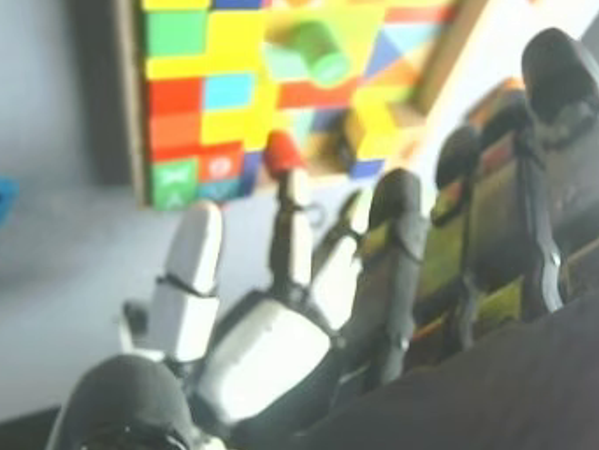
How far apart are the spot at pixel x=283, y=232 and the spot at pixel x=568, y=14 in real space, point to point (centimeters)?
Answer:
about 23.1 cm
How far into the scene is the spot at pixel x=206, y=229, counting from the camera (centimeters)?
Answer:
about 28.1 cm
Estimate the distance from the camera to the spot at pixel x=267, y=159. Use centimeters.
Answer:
about 33.4 cm
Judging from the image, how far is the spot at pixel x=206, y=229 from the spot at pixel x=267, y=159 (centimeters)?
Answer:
about 7.0 cm
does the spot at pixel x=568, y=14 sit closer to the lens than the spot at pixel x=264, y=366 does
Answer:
nope
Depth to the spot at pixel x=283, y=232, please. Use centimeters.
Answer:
about 30.1 cm
